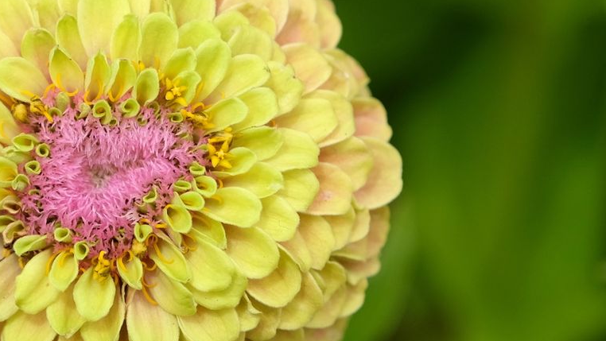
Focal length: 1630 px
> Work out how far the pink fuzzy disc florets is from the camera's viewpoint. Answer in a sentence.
The z-distance from the camera to the pink fuzzy disc florets is 0.179m.
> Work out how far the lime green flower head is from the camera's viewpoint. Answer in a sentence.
The z-distance from the camera to the lime green flower head is 0.179m.
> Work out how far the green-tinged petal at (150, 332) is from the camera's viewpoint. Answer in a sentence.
The z-distance from the camera to the green-tinged petal at (150, 332) is 0.174m.
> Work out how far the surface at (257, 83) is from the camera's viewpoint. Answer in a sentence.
The z-distance from the camera to the surface at (257, 83) is 0.176m.
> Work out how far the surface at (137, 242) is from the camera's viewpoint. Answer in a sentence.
The z-distance from the camera to the surface at (137, 242) is 0.176m.
